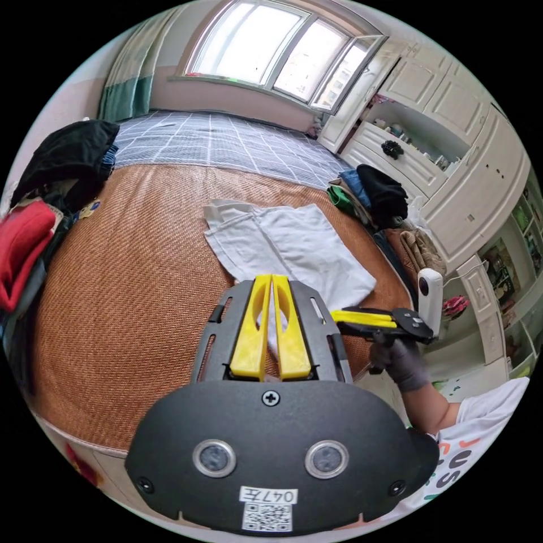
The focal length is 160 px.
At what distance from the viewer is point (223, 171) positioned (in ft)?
3.36

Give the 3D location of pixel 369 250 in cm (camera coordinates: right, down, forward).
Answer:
(83.1, -22.6, 122.0)

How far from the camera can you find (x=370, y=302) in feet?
2.90

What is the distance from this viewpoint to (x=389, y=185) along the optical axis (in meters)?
1.17

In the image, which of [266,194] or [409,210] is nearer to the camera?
[266,194]

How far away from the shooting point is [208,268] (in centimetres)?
58.3

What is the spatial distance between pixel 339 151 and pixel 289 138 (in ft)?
4.15

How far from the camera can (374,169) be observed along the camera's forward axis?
116.5 centimetres

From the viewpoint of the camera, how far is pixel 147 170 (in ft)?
2.44

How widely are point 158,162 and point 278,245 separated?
113.2 centimetres

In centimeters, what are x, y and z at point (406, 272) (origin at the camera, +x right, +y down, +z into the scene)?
(118.0, -3.8, 112.3)

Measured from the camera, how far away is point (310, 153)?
8.331ft

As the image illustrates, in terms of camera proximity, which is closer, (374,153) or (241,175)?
(241,175)

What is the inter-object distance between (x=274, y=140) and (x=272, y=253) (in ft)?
9.01

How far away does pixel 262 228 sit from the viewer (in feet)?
2.65

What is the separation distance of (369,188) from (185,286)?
1673 millimetres

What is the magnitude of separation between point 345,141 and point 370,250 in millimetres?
3413

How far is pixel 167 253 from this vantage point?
53.5 centimetres

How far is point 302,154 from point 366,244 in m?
2.12

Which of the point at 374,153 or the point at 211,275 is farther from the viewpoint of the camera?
the point at 374,153

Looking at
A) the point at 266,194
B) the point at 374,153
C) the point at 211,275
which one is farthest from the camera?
the point at 374,153

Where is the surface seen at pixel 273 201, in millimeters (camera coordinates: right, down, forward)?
(3, -515, 1030)

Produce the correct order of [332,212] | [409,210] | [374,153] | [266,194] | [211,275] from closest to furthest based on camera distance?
[211,275] → [266,194] → [332,212] → [409,210] → [374,153]
